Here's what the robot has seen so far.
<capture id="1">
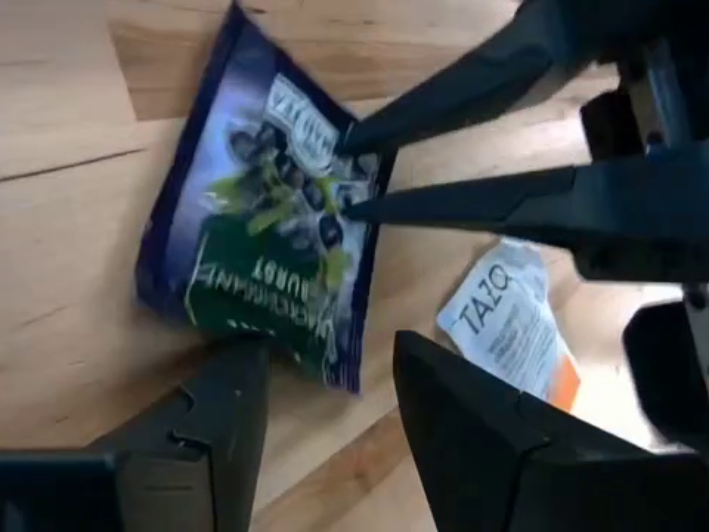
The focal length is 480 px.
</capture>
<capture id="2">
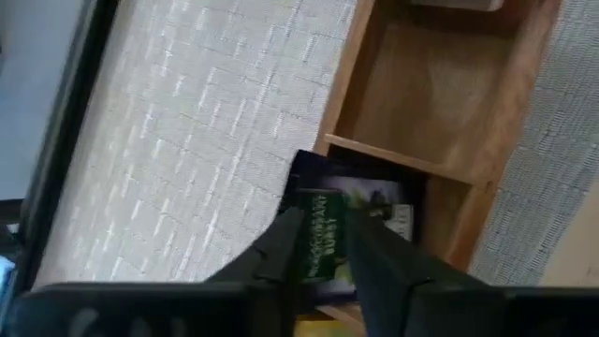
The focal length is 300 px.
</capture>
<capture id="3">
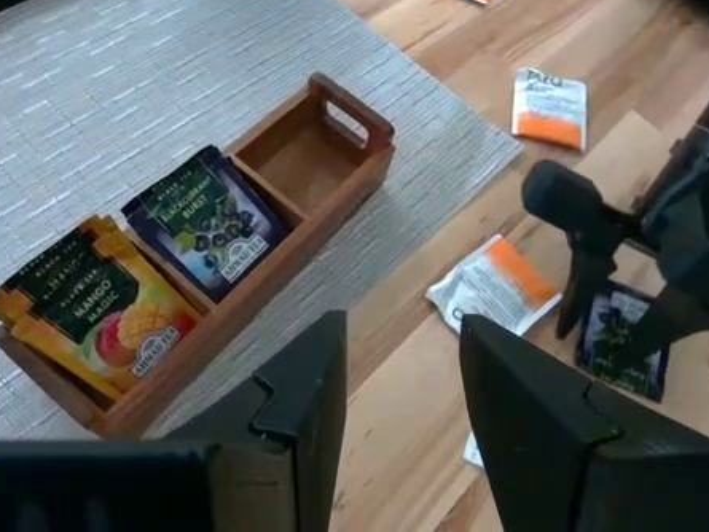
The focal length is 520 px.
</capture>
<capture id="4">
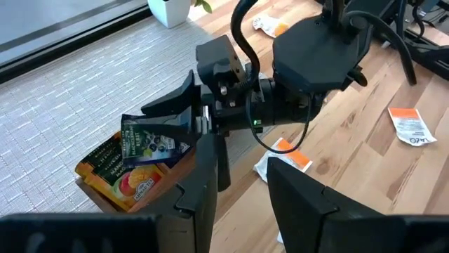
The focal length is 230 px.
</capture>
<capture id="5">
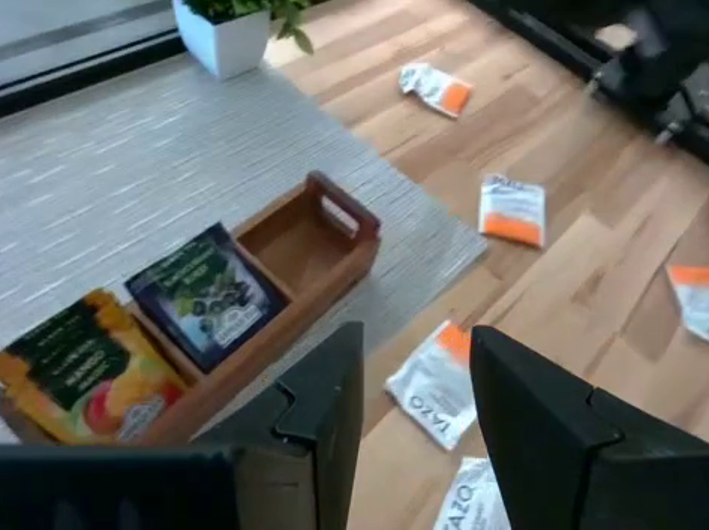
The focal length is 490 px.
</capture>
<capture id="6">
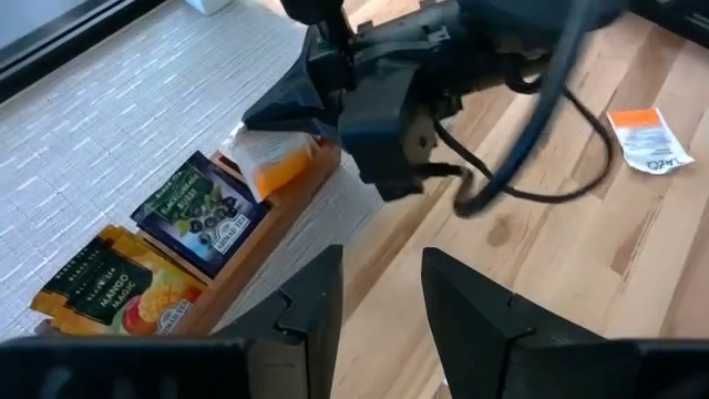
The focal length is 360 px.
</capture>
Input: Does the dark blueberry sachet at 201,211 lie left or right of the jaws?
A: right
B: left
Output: B
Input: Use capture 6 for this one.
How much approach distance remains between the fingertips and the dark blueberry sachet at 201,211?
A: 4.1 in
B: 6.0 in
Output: B
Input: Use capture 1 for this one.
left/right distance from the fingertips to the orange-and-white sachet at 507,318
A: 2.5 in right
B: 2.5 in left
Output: A
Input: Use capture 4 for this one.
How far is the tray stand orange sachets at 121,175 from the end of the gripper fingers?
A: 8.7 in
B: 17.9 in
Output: A
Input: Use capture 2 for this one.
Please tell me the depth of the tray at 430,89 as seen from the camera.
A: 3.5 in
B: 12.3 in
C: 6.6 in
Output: C
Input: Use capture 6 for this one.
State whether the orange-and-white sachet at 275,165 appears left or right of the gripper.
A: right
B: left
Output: B
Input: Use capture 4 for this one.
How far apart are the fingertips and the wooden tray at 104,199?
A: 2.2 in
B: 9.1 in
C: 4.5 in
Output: B
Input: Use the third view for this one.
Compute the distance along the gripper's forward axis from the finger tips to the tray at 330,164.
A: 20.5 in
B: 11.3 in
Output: B
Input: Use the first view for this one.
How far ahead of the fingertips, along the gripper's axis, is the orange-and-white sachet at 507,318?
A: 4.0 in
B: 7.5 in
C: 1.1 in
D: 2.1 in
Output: D
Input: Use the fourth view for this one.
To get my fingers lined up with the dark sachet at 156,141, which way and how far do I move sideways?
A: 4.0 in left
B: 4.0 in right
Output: A
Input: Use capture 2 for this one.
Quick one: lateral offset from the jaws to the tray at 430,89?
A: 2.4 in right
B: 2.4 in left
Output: A
